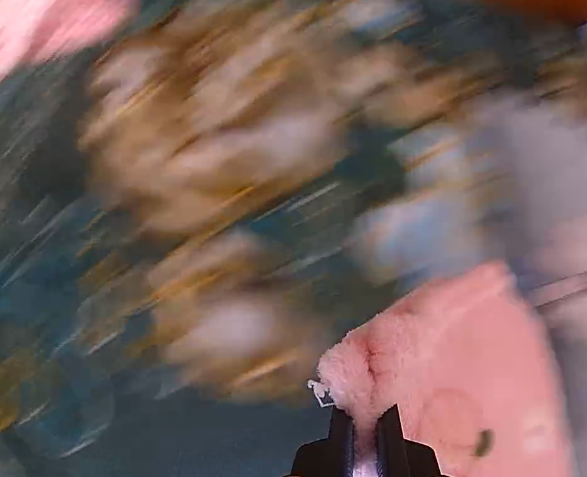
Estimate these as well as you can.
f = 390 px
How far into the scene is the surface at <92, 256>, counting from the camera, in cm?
About 24.9 cm
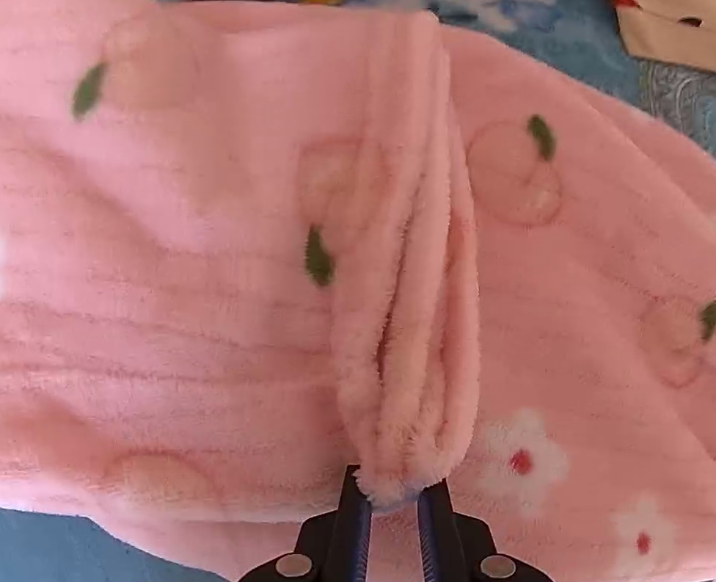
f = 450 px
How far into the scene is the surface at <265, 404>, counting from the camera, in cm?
About 11.8 cm
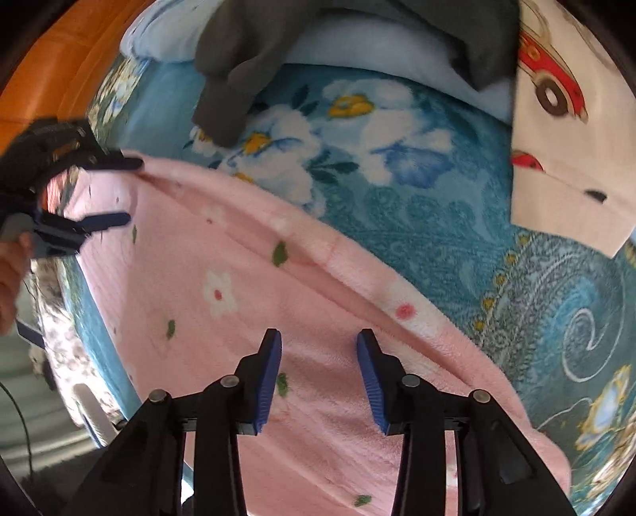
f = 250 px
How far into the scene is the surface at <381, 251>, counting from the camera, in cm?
About 14.4 cm
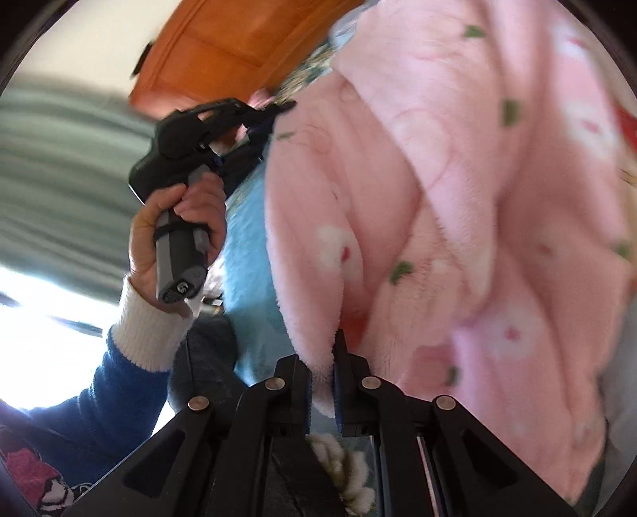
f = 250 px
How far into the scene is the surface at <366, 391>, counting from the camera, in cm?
About 7.1 cm
